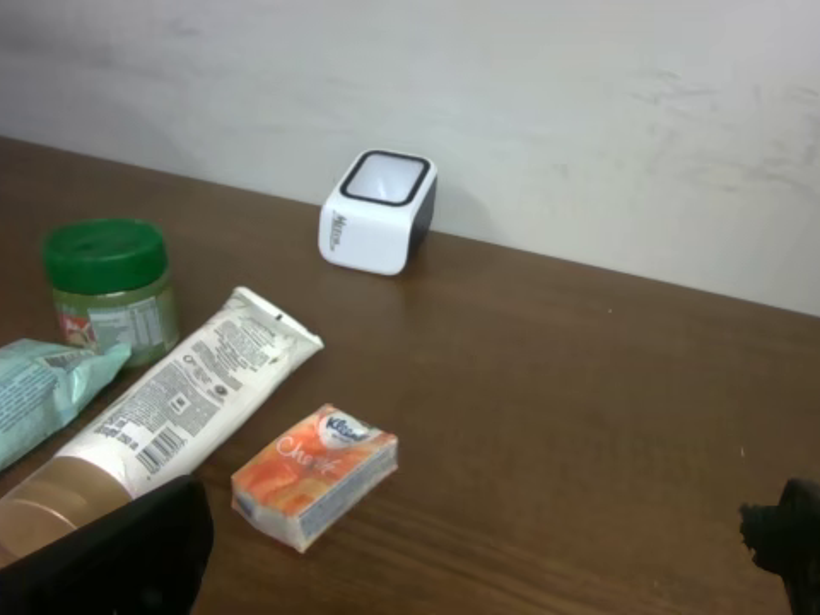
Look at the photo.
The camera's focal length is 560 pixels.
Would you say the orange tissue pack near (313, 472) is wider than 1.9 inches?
yes
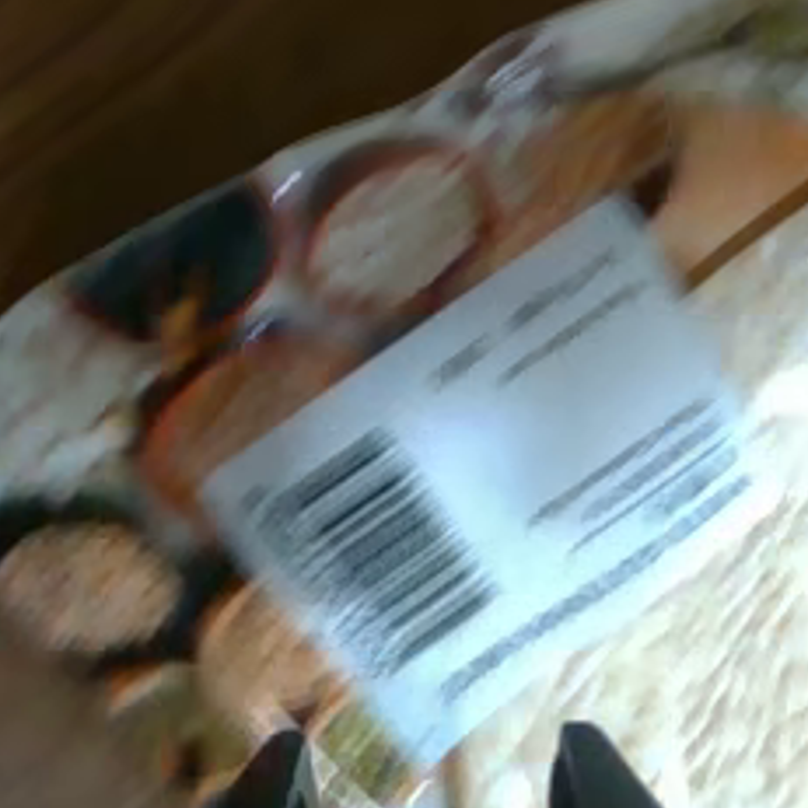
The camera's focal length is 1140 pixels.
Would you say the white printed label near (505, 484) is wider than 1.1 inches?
yes
